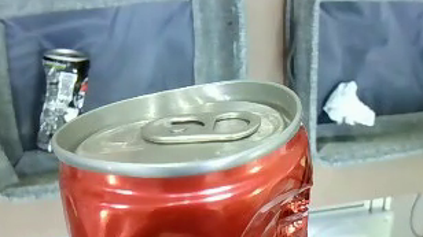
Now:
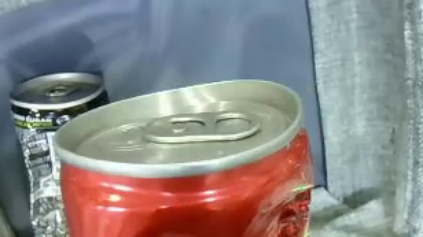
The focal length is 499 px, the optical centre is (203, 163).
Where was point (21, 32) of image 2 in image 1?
[49, 25]
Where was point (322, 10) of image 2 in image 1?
[200, 35]
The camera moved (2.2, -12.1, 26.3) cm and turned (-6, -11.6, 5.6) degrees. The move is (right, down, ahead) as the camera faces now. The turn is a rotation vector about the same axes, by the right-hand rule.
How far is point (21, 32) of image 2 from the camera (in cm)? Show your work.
Match in image 1: (49, 25)
Lens distortion: too large to triangulate
Estimated depth ≈ 26.1 cm
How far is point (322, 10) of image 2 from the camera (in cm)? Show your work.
Match in image 1: (200, 35)
Lens distortion: too large to triangulate
Estimated depth ≈ 27.0 cm
